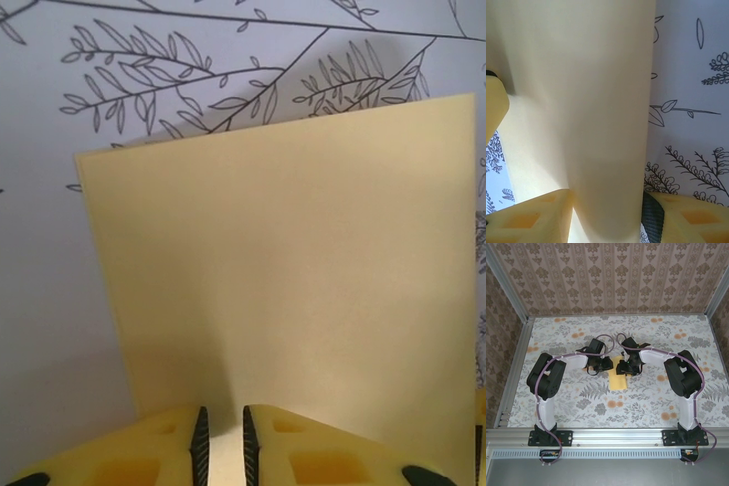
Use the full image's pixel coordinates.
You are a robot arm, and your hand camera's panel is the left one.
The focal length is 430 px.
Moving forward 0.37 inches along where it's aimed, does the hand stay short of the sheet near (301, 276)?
Yes
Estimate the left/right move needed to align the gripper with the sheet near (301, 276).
Should be 1.8 centimeters right.
